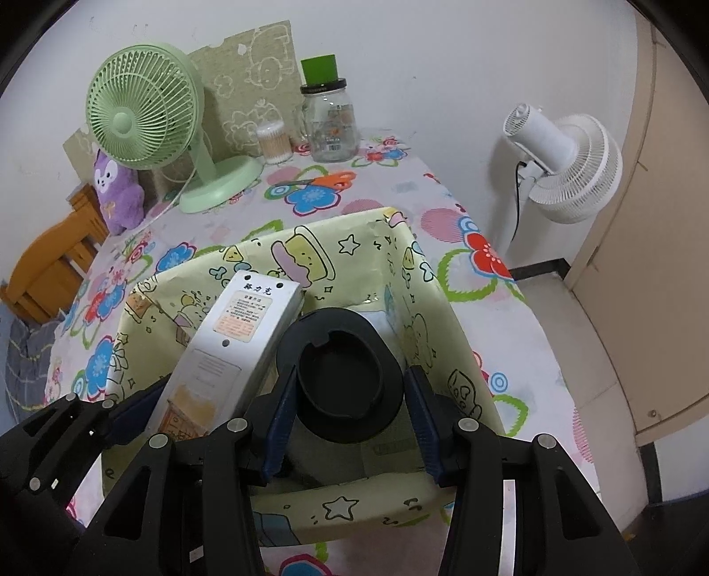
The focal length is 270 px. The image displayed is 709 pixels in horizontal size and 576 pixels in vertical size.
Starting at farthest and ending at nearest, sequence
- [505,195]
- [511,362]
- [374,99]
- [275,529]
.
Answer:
[505,195] → [374,99] → [511,362] → [275,529]

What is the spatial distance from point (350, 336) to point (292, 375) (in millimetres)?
32

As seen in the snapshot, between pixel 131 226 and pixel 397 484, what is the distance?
2.080 ft

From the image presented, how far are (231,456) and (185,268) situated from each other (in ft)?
0.447

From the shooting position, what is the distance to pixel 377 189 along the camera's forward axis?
1.127 ft

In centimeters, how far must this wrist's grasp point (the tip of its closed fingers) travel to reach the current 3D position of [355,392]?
1.8

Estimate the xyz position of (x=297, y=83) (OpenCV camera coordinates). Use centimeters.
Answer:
(-10.6, -42.4, 39.1)

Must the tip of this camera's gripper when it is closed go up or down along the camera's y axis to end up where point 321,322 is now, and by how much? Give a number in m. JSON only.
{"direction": "up", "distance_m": 0.027}

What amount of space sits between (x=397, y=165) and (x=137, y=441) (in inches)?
17.57

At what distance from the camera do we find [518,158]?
57.1 centimetres

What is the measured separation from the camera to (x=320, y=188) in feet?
1.200

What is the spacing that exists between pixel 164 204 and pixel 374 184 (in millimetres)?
450

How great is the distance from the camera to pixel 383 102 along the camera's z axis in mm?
447

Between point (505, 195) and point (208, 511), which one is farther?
point (505, 195)

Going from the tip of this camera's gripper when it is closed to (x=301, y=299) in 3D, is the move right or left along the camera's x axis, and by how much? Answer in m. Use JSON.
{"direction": "left", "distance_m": 0.031}

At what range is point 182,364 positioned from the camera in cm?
11.8

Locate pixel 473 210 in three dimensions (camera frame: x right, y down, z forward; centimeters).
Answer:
(35.7, -27.3, 71.1)

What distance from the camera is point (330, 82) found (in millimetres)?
304

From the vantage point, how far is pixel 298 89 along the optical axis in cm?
40.2

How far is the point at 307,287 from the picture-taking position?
0.609 ft

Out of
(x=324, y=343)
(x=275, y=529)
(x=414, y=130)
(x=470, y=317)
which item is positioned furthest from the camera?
(x=414, y=130)

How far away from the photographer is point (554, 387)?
0.168 metres

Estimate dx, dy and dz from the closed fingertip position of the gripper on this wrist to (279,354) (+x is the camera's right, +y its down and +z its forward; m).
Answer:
(-0.038, -0.011, 0.004)

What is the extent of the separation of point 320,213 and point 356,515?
31.6 centimetres

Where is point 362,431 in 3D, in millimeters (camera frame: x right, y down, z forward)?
(4, 54, 107)

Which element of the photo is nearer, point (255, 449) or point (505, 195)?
point (255, 449)

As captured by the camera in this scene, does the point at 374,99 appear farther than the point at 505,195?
No
